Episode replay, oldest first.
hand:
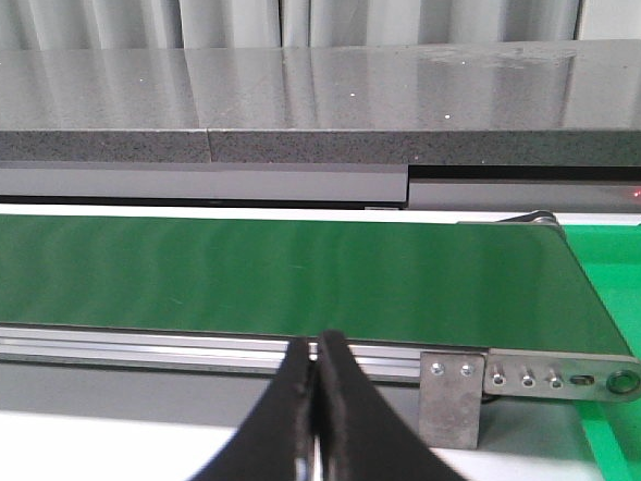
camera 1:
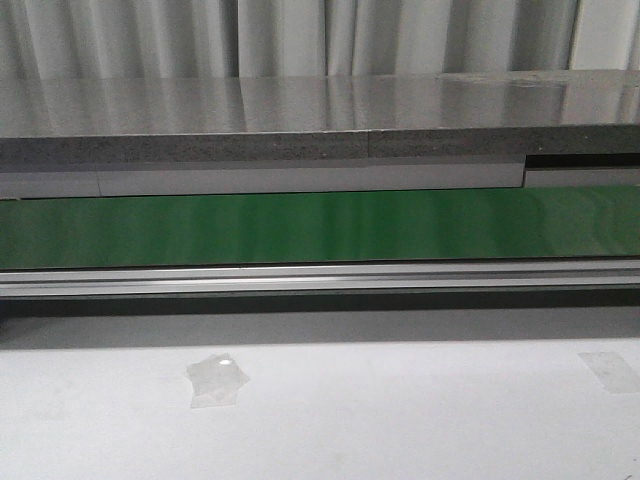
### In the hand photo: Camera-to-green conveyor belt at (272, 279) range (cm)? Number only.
36.1

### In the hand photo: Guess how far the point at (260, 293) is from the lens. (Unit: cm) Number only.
34.8

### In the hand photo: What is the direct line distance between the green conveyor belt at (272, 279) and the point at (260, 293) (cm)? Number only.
1.7

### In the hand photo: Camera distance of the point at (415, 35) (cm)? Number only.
111.4

